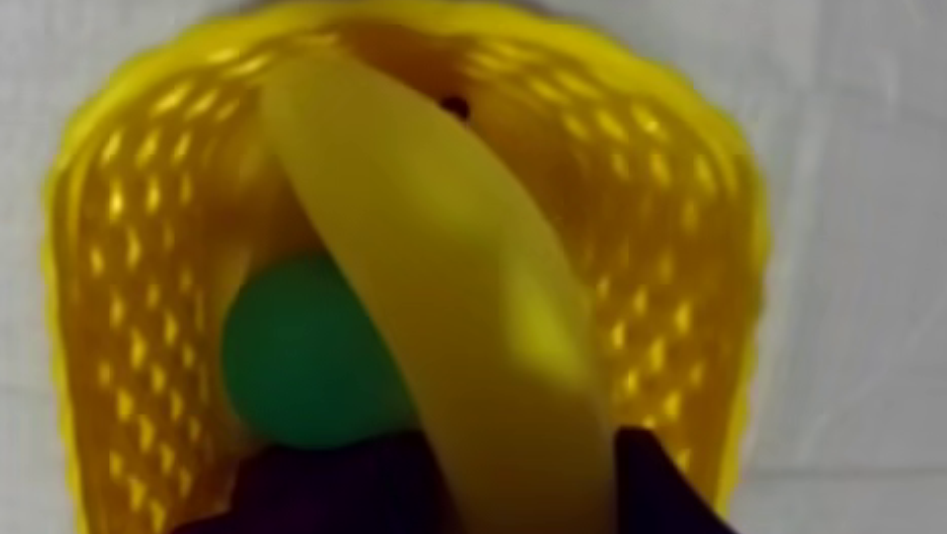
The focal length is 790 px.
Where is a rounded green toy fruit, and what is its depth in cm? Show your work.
Position in the image: (307, 366)
Endpoints: (257, 274), (342, 443)
Apparent size = sqrt((342 - 257)**2 + (443 - 274)**2) = 189 px
Actual size ~ 5.6 cm
Depth = focal length * actual size / apparent size = 790 * 5.6 / 189 = 23.4 cm
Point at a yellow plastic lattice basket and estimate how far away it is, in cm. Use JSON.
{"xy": [114, 220], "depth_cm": 17.4}
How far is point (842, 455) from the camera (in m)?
0.348
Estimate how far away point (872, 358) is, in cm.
33.9
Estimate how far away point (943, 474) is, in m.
0.371
